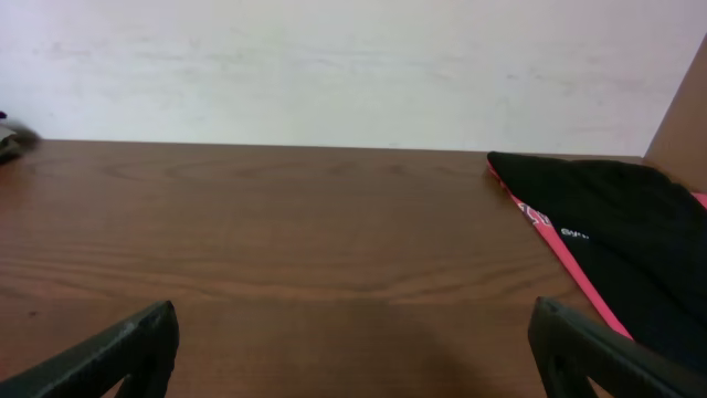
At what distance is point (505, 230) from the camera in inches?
16.80

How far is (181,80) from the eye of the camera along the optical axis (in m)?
0.547

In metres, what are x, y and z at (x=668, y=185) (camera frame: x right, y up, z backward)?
(0.421, 0.016, -0.469)

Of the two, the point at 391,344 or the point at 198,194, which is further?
the point at 198,194

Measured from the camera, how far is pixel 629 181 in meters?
0.482

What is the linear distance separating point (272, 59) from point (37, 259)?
377 mm

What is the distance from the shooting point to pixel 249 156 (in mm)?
570

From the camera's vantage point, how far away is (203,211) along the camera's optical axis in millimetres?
433

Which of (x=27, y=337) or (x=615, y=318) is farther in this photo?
(x=615, y=318)

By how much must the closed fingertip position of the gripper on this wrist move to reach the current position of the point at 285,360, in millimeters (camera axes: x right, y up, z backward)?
(-49, -88, -174)

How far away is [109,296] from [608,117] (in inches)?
28.72

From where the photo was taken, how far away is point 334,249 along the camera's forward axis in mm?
384

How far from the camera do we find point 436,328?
0.984 ft

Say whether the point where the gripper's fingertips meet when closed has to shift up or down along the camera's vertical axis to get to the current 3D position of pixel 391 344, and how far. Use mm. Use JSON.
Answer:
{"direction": "down", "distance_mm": 82}

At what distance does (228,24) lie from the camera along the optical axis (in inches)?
20.06

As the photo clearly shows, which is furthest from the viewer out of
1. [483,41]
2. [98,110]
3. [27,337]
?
[98,110]

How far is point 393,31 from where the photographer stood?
518 mm

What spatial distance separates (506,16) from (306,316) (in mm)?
489

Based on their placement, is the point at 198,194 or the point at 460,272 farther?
the point at 198,194

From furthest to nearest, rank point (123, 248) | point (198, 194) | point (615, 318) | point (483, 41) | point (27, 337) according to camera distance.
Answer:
point (483, 41) → point (198, 194) → point (123, 248) → point (615, 318) → point (27, 337)

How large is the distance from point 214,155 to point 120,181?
135 mm

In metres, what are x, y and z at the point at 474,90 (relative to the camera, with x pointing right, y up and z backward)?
(0.195, 0.169, -0.563)

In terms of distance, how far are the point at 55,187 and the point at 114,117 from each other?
0.527ft

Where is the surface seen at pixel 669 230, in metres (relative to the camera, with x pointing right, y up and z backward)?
(0.354, -0.037, -0.393)

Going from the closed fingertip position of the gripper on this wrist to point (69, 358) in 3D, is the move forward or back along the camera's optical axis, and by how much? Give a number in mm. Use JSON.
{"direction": "back", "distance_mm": 30}

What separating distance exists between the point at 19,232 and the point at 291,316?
32.5cm

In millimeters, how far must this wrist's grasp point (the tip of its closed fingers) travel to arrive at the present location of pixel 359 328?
215
